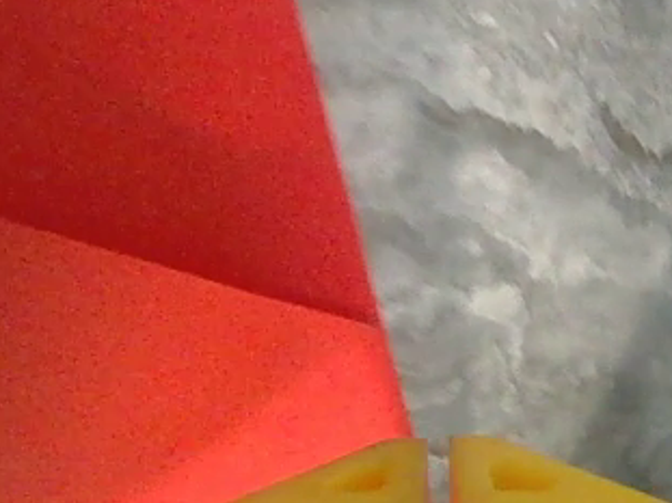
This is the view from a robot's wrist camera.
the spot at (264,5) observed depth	10.4 cm.
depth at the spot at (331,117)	11.5 cm.
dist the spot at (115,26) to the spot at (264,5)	1.9 cm.
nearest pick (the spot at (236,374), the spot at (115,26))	The spot at (115,26).
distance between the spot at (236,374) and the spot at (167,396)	1.0 cm.
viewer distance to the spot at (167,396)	11.0 cm.
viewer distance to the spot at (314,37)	11.0 cm.
